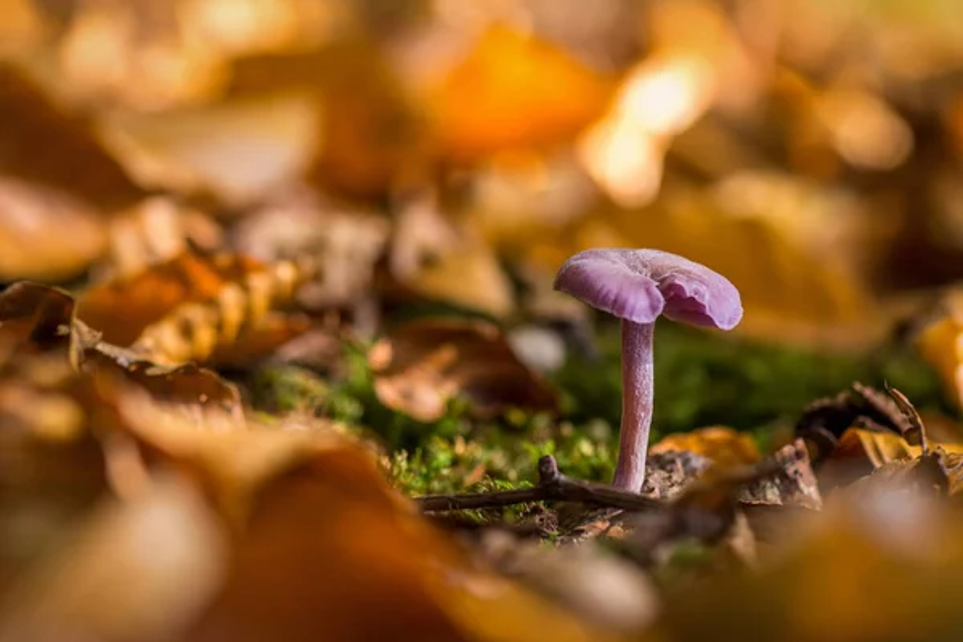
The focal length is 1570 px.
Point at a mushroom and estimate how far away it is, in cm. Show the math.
Location: (639, 313)
Endpoints: (633, 490), (652, 252)
Size in the image = √((652 - 633)² + (490 - 252)²) = 239 px
Actual size ≈ 5.2 cm
Distance = focal length × actual size / size in the image = 1570 × 5.2 / 239 = 34.2 cm
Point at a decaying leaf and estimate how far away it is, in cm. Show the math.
Location: (195, 307)
Endpoints: (81, 316), (292, 296)
Size in the image = √((292 - 81)² + (316 - 296)²) = 212 px
Actual size ≈ 5.9 cm
Distance = focal length × actual size / size in the image = 1570 × 5.9 / 212 = 43.7 cm
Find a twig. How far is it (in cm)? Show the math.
Location: (578, 490)
Endpoints: (418, 503), (780, 467)
Size in the image = √((780 - 418)² + (503 - 467)²) = 364 px
Actual size ≈ 7.6 cm
Distance = focal length × actual size / size in the image = 1570 × 7.6 / 364 = 32.8 cm
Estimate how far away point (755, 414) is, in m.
0.499
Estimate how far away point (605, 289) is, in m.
0.333
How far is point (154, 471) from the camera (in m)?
0.292
